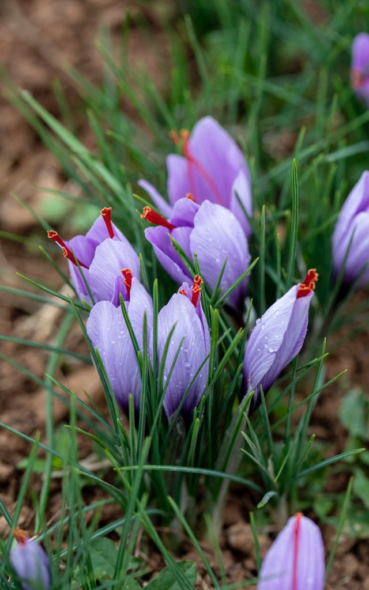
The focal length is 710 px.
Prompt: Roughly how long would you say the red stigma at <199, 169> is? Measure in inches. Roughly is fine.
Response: 1 in

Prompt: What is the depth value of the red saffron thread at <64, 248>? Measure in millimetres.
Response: 203 mm

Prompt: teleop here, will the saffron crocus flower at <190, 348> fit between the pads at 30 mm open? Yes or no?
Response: Yes

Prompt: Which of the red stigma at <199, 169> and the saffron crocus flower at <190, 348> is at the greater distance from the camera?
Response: The red stigma

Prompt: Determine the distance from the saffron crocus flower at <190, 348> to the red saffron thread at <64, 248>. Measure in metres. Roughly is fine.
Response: 0.05 m

